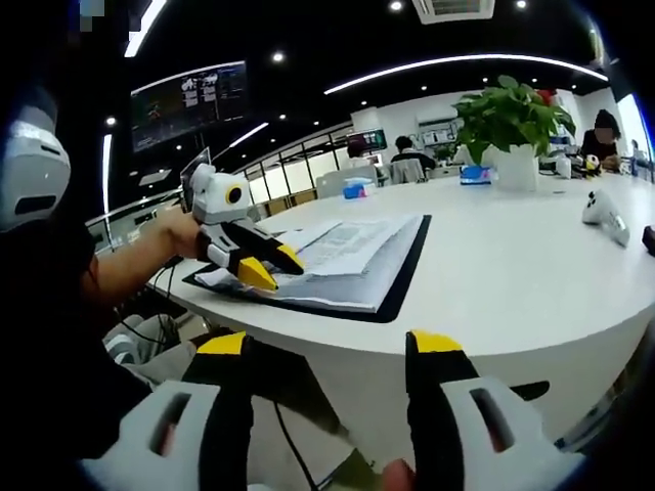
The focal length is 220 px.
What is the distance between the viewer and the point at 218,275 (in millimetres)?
363

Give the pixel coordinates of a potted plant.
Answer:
(512, 128)

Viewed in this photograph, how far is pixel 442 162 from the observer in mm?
2730

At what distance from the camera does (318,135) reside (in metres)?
5.403

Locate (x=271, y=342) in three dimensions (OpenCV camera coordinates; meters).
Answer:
(-0.056, 0.098, 0.189)

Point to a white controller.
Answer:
(605, 216)

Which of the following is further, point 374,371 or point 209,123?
point 209,123

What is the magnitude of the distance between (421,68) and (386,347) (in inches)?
198.84

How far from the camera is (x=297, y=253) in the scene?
0.358 metres

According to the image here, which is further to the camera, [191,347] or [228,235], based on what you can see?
[191,347]

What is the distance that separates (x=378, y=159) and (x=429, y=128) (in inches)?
88.54

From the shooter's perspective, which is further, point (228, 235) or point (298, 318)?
point (228, 235)

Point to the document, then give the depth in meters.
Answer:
(354, 257), 0.277 meters

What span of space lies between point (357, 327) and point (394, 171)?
239.8 cm

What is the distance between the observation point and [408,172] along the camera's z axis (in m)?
2.145

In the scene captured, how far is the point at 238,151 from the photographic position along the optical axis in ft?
18.088

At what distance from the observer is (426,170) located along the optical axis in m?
2.202

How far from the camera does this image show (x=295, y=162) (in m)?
5.617

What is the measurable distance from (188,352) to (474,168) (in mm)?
1022

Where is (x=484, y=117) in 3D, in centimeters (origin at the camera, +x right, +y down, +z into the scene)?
(38.4, -30.9, 35.7)
